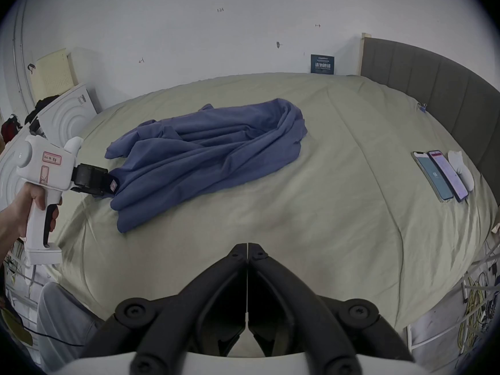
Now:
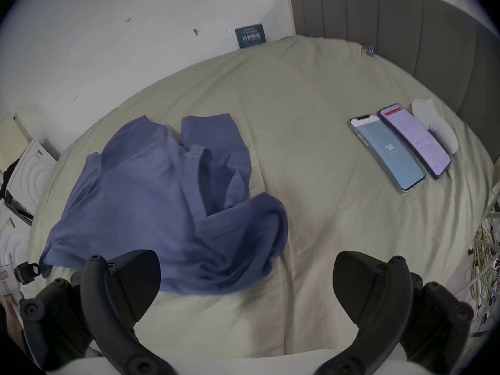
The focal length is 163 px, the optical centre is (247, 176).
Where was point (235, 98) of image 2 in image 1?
[330, 111]
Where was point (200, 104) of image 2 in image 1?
[298, 106]
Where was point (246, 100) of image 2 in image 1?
[340, 116]
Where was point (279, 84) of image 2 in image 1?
[362, 113]
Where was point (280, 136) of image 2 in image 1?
[373, 148]
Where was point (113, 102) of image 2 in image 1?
[180, 80]
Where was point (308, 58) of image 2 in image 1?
[377, 99]
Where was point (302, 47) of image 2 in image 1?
[369, 88]
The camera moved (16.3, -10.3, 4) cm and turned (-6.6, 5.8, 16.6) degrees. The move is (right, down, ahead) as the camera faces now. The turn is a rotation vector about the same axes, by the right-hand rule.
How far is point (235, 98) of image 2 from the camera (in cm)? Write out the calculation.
In image 1: (330, 111)
Lens distortion: too large to triangulate
Estimated depth ≈ 37.4 cm
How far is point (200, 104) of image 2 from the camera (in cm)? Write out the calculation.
In image 1: (298, 106)
Lens distortion: too large to triangulate
Estimated depth ≈ 40.1 cm
